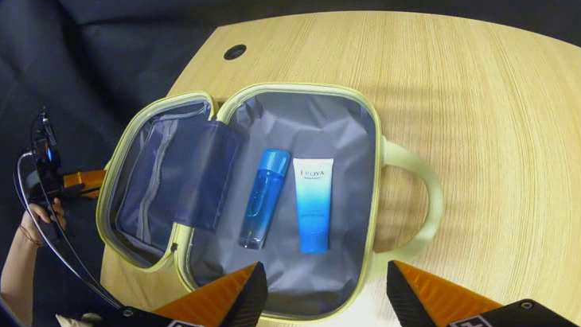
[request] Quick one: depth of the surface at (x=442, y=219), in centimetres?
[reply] 26.0
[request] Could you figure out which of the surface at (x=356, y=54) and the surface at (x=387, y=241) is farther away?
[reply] surface at (x=356, y=54)
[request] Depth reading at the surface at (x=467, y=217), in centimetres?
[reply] 24.8
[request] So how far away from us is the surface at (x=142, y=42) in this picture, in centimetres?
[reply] 58.7
